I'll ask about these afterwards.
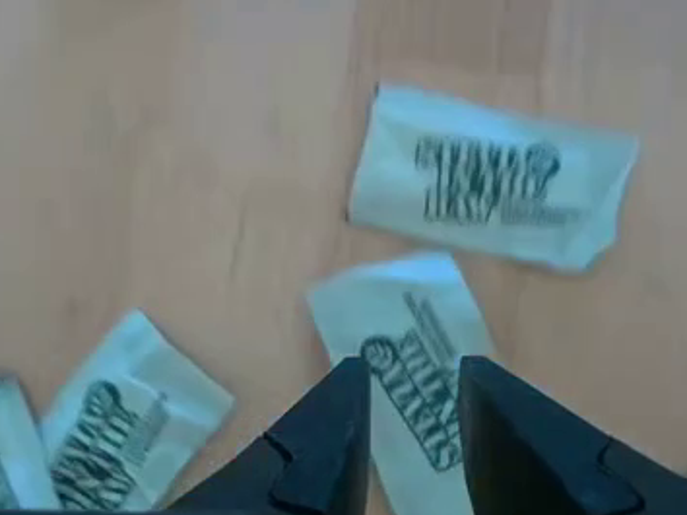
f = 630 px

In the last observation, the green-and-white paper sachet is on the right.
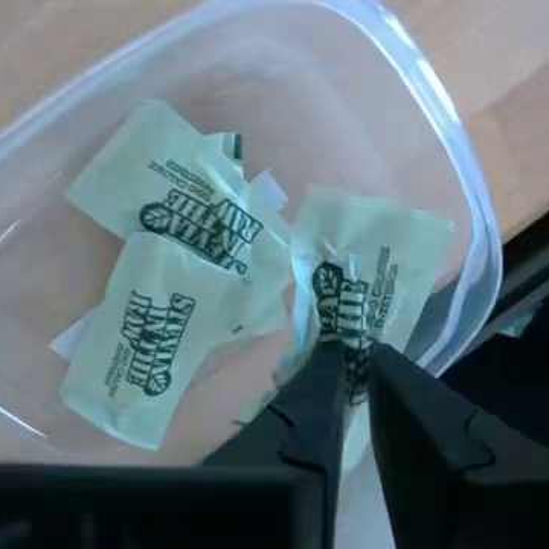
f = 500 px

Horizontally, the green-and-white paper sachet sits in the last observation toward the left.
